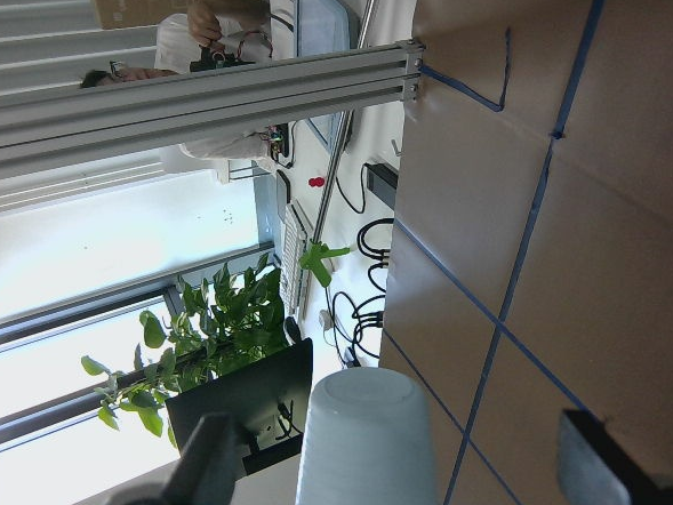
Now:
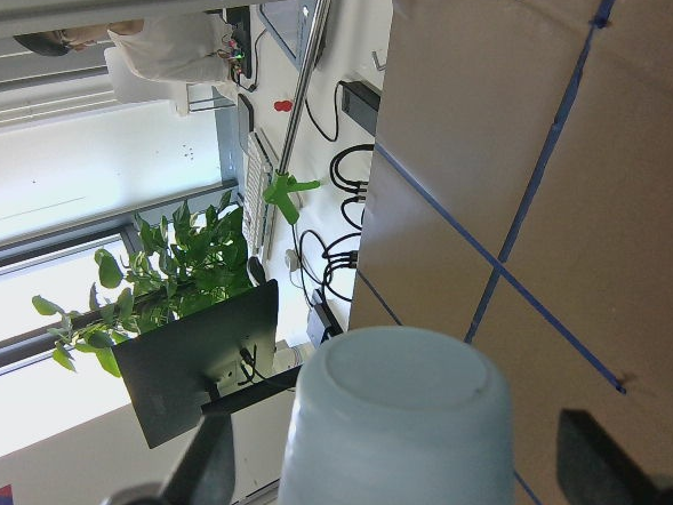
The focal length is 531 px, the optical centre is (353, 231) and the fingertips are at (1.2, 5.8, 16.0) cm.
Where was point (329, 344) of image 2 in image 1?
[328, 376]
